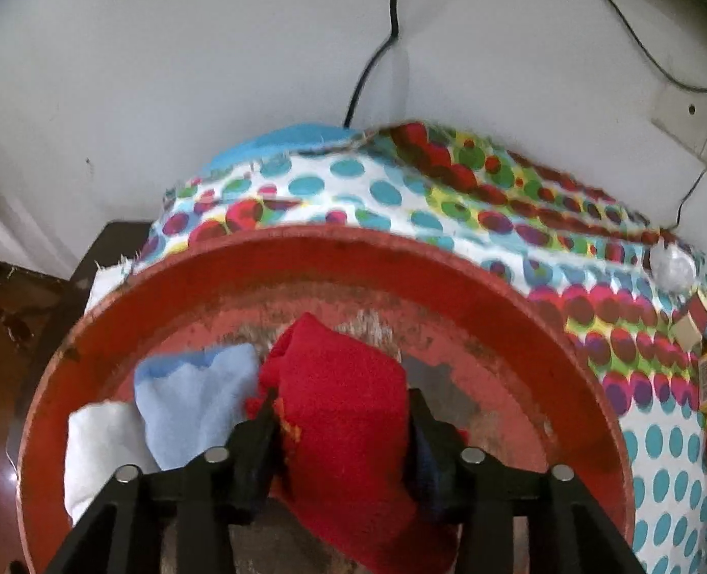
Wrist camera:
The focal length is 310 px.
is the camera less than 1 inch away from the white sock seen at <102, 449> No
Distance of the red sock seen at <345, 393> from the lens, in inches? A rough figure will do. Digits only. 3
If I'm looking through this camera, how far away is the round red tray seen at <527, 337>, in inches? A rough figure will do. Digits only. 5
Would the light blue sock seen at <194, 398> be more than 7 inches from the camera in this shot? No
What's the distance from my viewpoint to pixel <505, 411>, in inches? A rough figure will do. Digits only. 5
